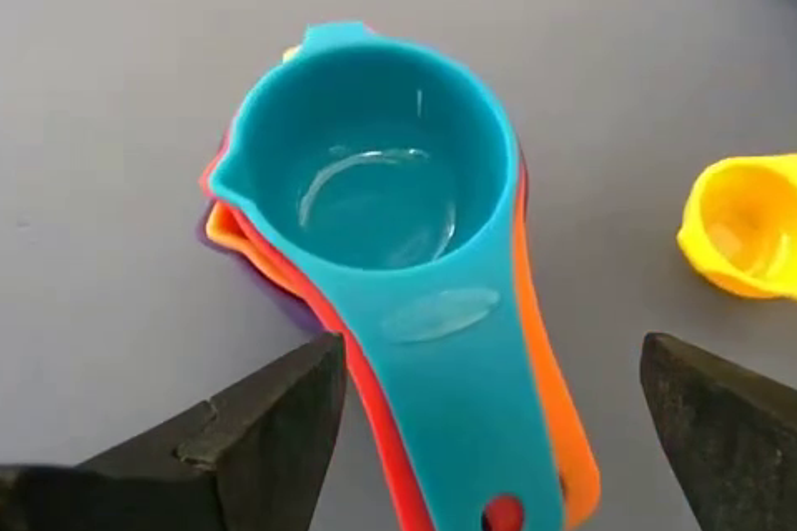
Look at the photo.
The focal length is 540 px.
Q1. Sorting detections by x descending, would the yellow measuring cup seen at (x=784, y=212) come after or before an object sitting exactly at the image centre?
[A] before
[B] after
A1. A

Q2. Which way should the wrist shift in the image, right or left, to go from hovering above the teal measuring cup seen at (x=366, y=172) to hovering above the yellow measuring cup seen at (x=784, y=212)?
[A] right
[B] left
A2. A

